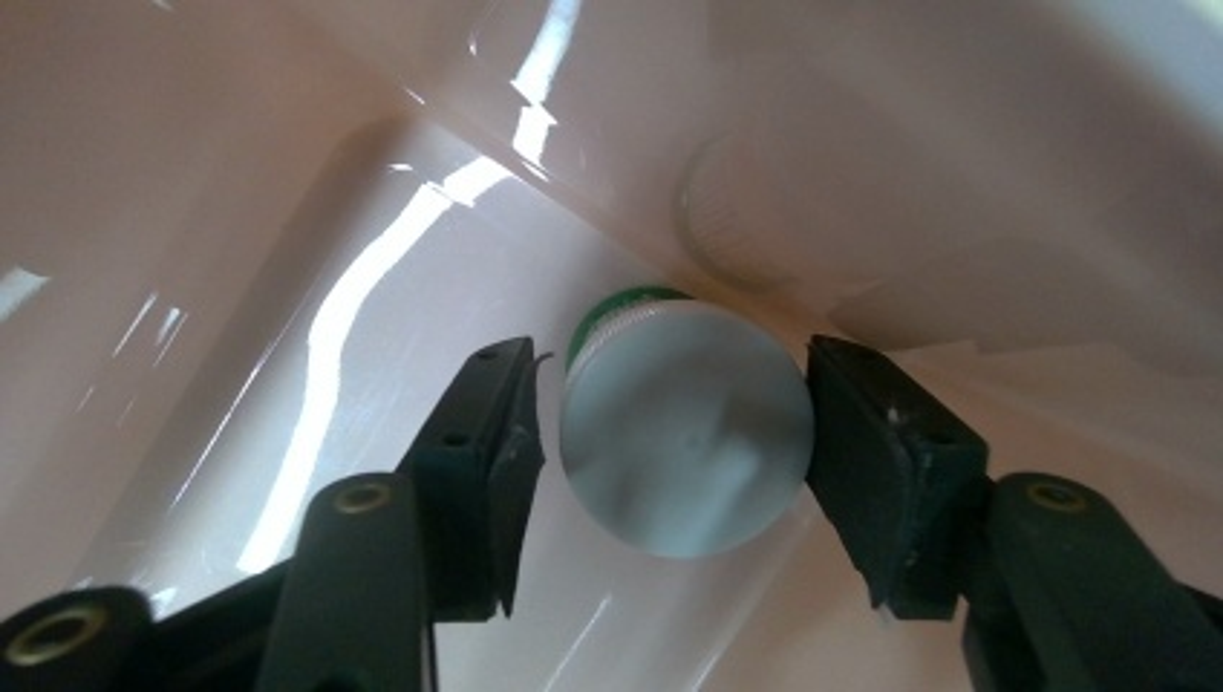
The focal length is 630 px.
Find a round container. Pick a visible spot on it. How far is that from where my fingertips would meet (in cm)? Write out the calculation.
Where the fingertips would meet: pixel (665, 388), depth ≈ 11.4 cm
Round container: pixel (685, 410), depth ≈ 9.0 cm
Forward = object depth − fingertip depth = 9.0 − 11.4 = -2.4 cm
Right of the fingertips ≈ 0.1 cm
Down from the fingertips ≈ 0.2 cm
Total distance = √(forward² + right² + down²) = √((-2.4)² + 0.1² + 0.2²) = 2.4 cm
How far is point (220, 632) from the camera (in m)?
0.06
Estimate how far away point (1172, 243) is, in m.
0.16
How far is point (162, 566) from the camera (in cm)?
14.4
